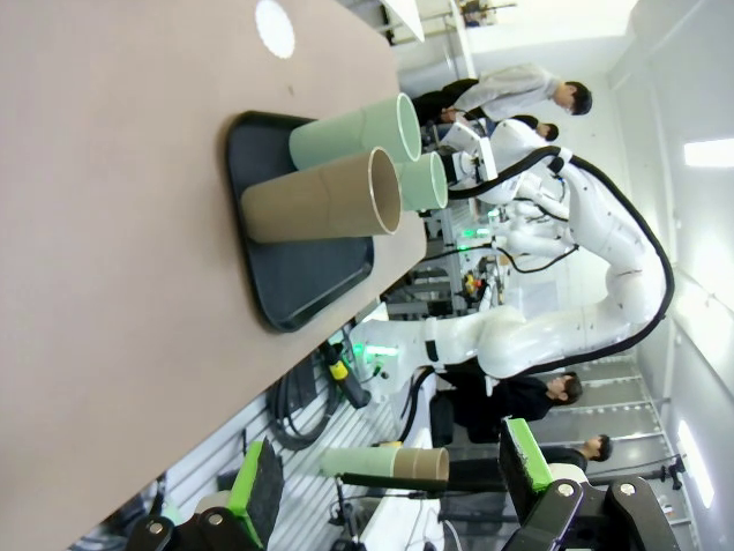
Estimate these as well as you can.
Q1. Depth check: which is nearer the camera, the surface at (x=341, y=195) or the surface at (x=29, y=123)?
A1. The surface at (x=29, y=123).

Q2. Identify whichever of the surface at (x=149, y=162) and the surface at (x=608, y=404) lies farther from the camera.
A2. The surface at (x=608, y=404).

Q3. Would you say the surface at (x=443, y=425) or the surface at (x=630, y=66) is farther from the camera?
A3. The surface at (x=630, y=66).

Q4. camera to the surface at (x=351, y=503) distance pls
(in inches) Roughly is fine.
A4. About 35 inches.

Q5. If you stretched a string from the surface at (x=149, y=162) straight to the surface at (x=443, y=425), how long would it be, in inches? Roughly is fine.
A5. About 97 inches.

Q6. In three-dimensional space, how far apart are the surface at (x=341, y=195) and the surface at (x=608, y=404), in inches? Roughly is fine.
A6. About 177 inches.

